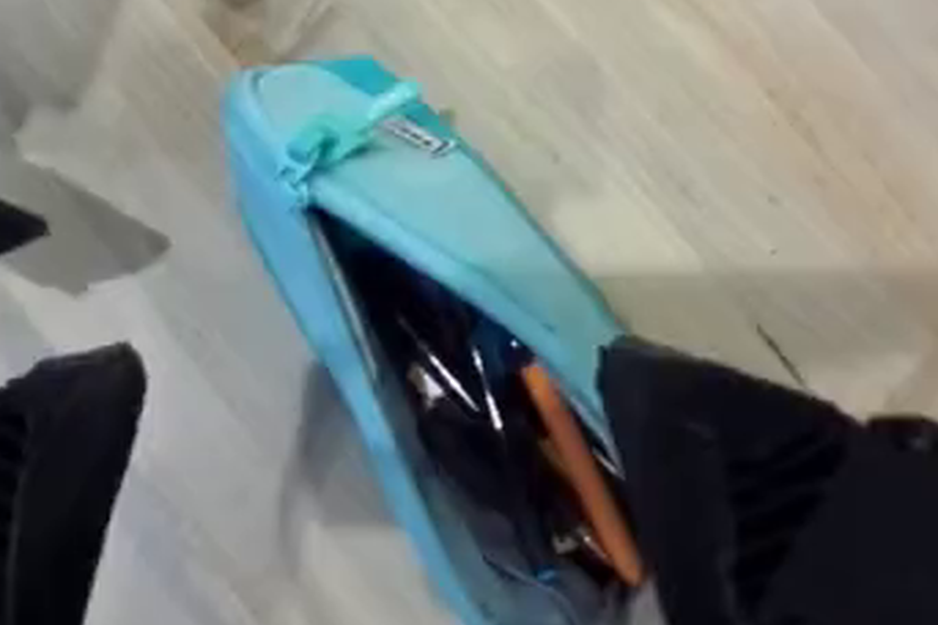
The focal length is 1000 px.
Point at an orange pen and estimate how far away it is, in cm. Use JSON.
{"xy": [574, 478], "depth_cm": 34.1}
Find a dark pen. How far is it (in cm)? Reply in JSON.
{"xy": [451, 379], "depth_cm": 35.3}
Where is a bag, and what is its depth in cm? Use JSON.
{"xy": [407, 231], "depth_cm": 29.8}
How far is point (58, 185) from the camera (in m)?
0.423
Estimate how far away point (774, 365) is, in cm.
37.3
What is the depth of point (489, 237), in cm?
31.8
